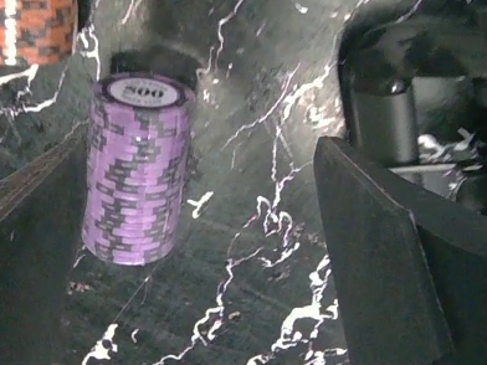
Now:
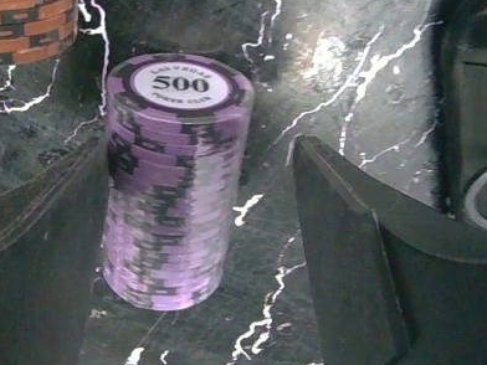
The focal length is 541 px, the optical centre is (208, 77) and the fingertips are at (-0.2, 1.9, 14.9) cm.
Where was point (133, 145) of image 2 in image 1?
[103, 129]
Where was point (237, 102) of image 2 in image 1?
[180, 105]
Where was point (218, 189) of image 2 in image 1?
[163, 167]
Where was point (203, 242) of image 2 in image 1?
[152, 209]
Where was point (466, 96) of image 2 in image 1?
[359, 116]
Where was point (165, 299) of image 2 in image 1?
[123, 254]
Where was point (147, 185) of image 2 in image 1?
[111, 159]
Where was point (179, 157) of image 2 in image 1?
[133, 138]
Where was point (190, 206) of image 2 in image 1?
[142, 178]
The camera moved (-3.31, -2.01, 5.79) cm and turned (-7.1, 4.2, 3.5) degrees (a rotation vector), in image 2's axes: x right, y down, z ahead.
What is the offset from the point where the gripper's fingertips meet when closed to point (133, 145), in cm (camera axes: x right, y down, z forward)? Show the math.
Match in image 1: (103, 129)
Lens distortion: small
Without the rotation = (103, 129) rotated by (7.1, -4.2, -3.5) degrees = (63, 70)
Shift in y = 70 - 145 = -75 px
Pixels from centre = 70 - 77 = -7 px
Depth = (focal length * move down - pixels from centre * move ahead) / shift = (541 * (-2.01) - (-7) * 5.79) / (-75) = (-1087.41 - (-40.53)) / (-75) = -1046.88 / (-75) = 14.0 cm
Right of the camera = (x - centre x) * depth / focal length = (133 - 208) * 14.0 / 541 = -1.9 cm
Down from the camera = (y - centre y) * depth / focal length = (145 - 77) * 14.0 / 541 = 1.8 cm
Offset = (right, down, depth) - fingertips = (-1.9, 1.8, 14.0) - (-0.2, 1.9, 14.9) = (-1.7, -0.1, -0.9) cm
Is that point where the fingertips would close? yes
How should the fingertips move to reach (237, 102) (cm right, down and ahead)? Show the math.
Match in image 1: (180, 105)
Lens distortion: small
Without the rotation = (180, 105) rotated by (7.1, -4.2, -3.5) degrees = (140, 41)
Shift in x = 140 - 237 = -97 px
Pixels from centre = 140 - 208 = -68 px
Depth = (focal length * move right - pixels from centre * move ahead) / shift = (541 * (-3.31) - (-68) * 5.79) / (-97) = (-1790.71 - (-393.72)) / (-97) = -1396.99 / (-97) = 14.4 cm
Right of the camera = (x - centre x) * depth / focal length = (237 - 208) * 14.4 / 541 = 0.8 cm
Down from the camera = (y - centre y) * depth / focal length = (102 - 77) * 14.4 / 541 = 0.7 cm
Offset = (right, down, depth) - fingertips = (0.8, 0.7, 14.4) - (-0.2, 1.9, 14.9) = (1.0, -1.2, -0.5) cm
Is that point where the fingertips would close? maybe
